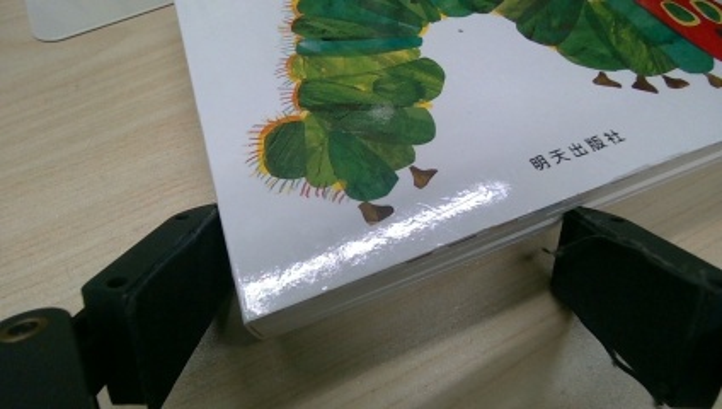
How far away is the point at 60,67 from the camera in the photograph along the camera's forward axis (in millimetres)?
138

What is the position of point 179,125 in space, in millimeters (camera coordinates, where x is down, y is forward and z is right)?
(-27, 126, -62)

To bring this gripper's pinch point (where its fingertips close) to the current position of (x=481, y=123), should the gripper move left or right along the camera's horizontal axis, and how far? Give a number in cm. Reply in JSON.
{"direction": "right", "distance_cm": 1.9}

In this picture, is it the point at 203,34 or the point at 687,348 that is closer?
the point at 687,348

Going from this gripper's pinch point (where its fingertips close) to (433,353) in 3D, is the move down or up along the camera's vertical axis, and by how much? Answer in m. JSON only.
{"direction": "down", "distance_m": 0.030}

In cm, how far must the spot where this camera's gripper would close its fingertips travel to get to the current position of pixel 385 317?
2.8

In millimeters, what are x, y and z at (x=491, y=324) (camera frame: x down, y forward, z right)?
(32, 97, 34)

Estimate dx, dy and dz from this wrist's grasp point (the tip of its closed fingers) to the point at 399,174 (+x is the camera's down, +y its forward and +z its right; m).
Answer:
(-0.014, -0.031, -0.001)

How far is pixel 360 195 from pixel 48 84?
13.3cm

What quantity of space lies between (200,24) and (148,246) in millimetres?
71

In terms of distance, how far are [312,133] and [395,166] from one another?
2.2 cm

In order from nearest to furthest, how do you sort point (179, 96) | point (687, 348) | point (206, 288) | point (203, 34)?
point (687, 348)
point (206, 288)
point (203, 34)
point (179, 96)

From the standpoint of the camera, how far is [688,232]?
10.9 centimetres

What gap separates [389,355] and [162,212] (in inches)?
3.08

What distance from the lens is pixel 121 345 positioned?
0.061 meters

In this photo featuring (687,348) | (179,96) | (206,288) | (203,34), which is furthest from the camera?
(179,96)

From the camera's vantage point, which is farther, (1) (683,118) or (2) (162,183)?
(2) (162,183)

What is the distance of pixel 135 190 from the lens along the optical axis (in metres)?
0.115

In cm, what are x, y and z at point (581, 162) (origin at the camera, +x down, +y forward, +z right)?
(-1.0, 8.4, 5.0)

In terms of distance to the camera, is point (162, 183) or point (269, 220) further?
point (162, 183)

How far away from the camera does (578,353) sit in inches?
3.70

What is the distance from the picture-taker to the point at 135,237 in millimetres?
108

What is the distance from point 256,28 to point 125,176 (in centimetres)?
6.2

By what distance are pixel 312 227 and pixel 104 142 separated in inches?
3.60

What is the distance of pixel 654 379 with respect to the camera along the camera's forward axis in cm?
6.5

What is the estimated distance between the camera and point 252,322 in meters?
0.072

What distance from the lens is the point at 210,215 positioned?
8.2 centimetres
